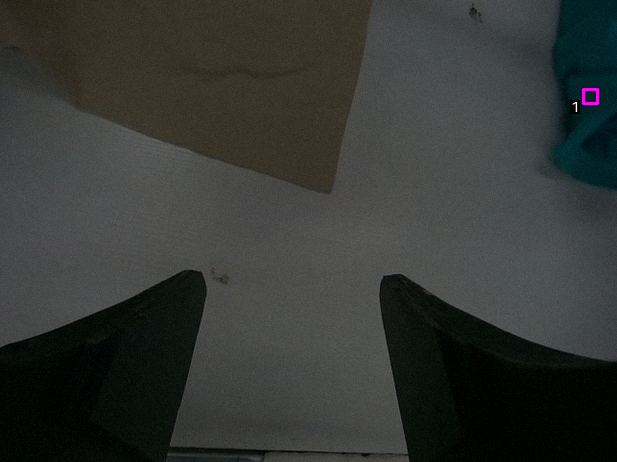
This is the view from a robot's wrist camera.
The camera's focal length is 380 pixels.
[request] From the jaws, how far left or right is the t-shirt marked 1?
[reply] right 27.8 cm
